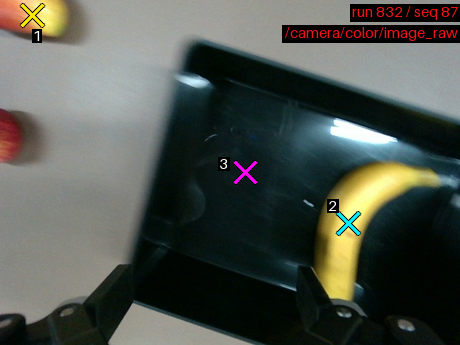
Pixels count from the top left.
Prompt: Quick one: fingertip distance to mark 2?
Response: 0.184 m

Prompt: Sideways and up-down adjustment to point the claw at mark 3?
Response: 0.026 m right; 0.051 m up

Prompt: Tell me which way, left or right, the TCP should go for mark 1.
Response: Left

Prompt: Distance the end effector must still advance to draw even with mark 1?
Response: 0.138 m

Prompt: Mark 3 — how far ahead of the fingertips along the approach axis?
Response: 0.173 m

